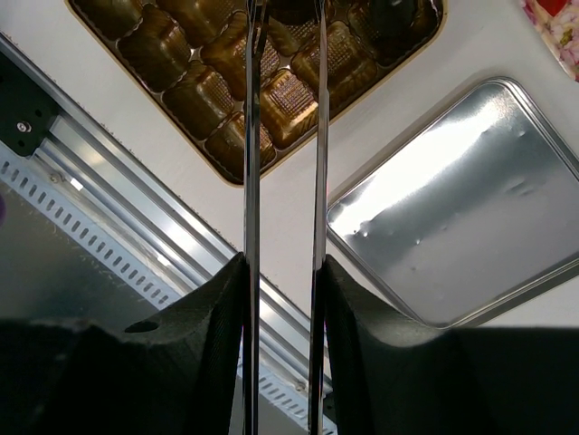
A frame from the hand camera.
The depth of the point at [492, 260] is 31 centimeters.
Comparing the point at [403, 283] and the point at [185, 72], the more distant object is the point at [403, 283].
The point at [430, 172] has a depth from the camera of 29 centimeters.
